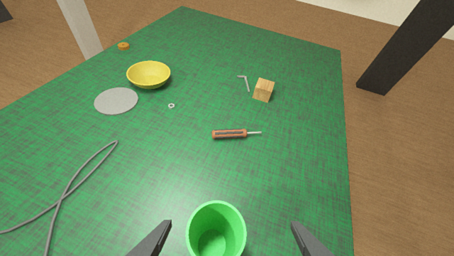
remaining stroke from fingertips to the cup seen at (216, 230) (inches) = 4.6
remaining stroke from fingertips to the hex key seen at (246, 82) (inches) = 16.4
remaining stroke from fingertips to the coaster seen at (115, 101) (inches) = 11.6
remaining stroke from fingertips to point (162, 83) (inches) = 13.0
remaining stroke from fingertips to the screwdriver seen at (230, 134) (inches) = 9.8
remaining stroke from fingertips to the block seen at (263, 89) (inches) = 13.8
